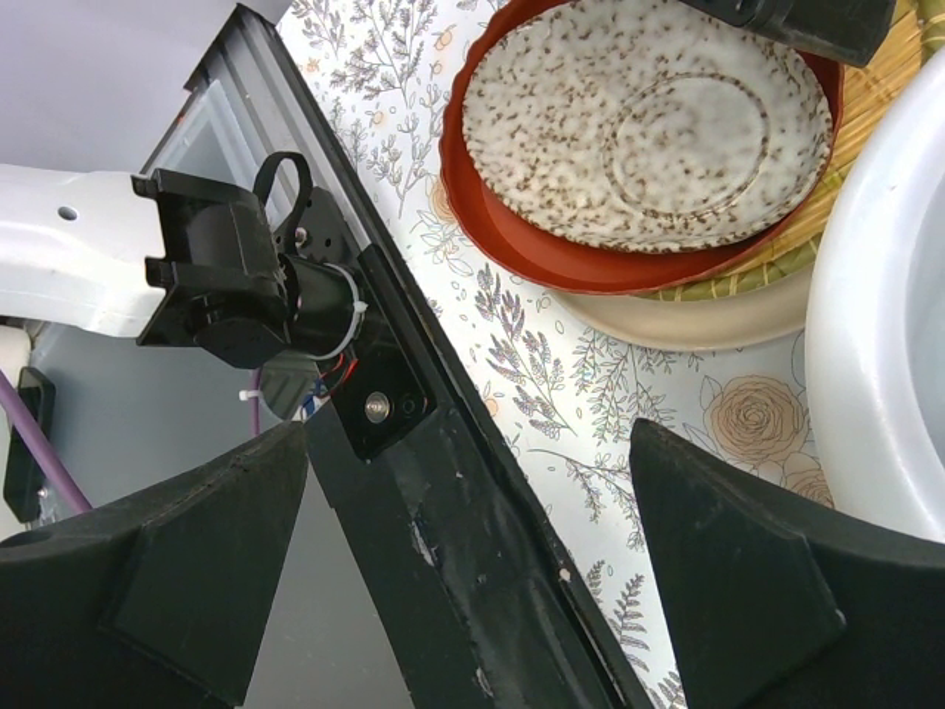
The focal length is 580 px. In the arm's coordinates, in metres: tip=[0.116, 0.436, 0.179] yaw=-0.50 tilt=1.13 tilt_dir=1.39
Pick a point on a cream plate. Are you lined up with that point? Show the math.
Cream plate: pixel (631, 124)
Going straight down, the gripper lands at: (654, 445)
Offset right in the image ≈ 0.009 m, after correcting for the viewing angle (in raw pixels, the point is left of the landing spot)
Offset up in the image ≈ 0.143 m
Image right, in the arm's axes = (cos(yaw), sin(yaw)) = (cos(-0.50), sin(-0.50)) = (0.878, -0.479)
Image up, in the arm's axes = (-sin(yaw), cos(yaw)) = (0.479, 0.878)
Move = offset right * image right + offset up * image up = 0.009 * (0.878, -0.479) + 0.143 * (0.479, 0.878) = (0.076, 0.121) m
Goal = tip + move = (0.116, 0.436) + (0.076, 0.121) = (0.192, 0.557) m
Length of the move = sqrt(0.076^2 + 0.121^2) = 0.143 m
Lined up (within 0.02 m)? 0.143 >= 0.02, so no
